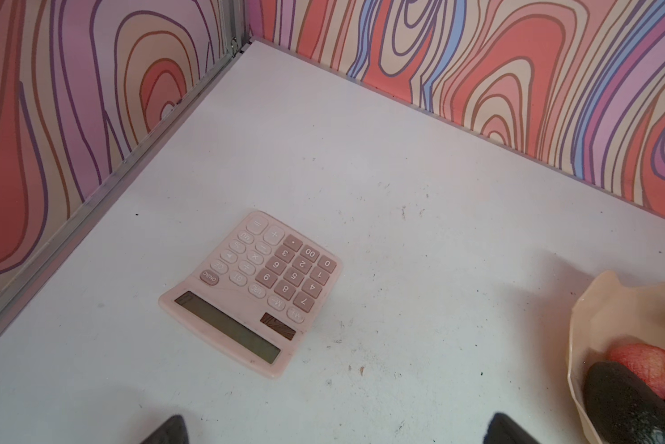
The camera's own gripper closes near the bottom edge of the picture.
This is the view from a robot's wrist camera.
Is the gripper to the left of the pink calculator at (255, 291) in the image? (Y/N) N
How far past the fingertips, in the pointing direction, is the pink calculator at (255, 291), in centimeters? Roughly is fine. 18 cm
